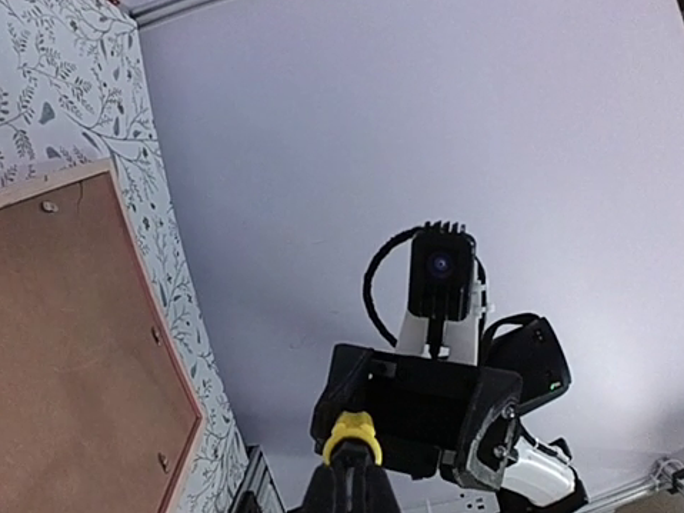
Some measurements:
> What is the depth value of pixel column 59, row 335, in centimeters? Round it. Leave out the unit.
33
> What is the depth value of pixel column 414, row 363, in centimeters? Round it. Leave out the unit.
27
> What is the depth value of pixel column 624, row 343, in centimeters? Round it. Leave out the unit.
73
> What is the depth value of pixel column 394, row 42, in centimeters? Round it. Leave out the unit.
68
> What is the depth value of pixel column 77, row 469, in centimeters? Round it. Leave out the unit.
31
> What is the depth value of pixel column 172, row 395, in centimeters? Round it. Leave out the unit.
50
